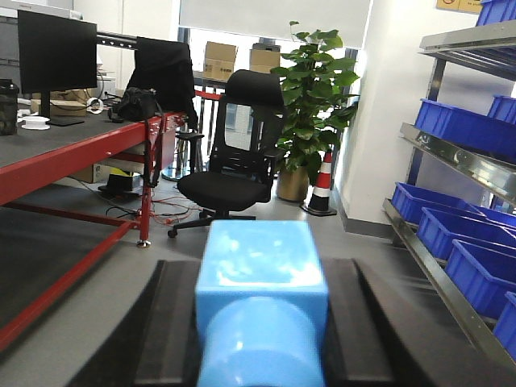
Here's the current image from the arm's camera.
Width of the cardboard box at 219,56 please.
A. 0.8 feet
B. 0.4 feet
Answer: A
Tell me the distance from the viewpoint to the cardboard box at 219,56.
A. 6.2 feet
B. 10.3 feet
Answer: B
